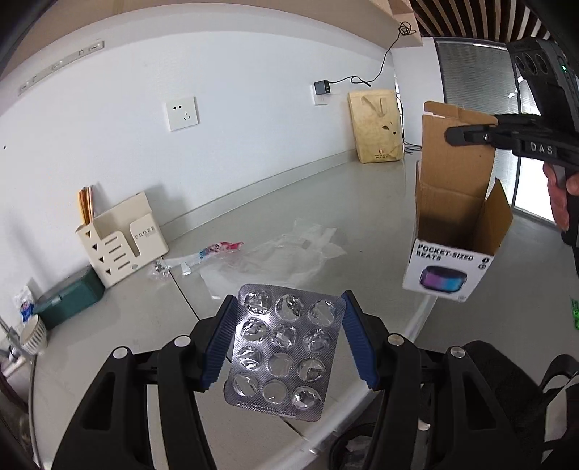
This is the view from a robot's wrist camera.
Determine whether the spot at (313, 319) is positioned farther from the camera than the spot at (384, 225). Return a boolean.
false
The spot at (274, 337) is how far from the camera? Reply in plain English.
It's roughly 10.9 centimeters from the lens.
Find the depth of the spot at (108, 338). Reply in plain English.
28.1 centimeters or so.
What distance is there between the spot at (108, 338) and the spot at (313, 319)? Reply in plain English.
It's about 41.2 centimeters.
